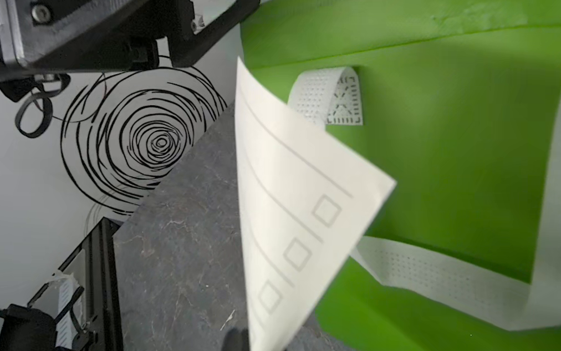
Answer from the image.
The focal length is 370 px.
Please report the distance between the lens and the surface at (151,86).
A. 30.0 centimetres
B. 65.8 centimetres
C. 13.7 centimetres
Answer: B
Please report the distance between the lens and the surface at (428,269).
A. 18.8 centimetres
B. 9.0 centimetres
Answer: A
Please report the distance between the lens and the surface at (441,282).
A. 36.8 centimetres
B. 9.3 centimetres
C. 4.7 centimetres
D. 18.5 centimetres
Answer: D
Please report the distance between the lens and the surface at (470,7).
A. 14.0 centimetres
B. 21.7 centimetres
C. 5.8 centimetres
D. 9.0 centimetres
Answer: A
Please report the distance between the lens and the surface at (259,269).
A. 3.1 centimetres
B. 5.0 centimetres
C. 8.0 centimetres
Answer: C
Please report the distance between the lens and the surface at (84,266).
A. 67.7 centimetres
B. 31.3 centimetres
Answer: A
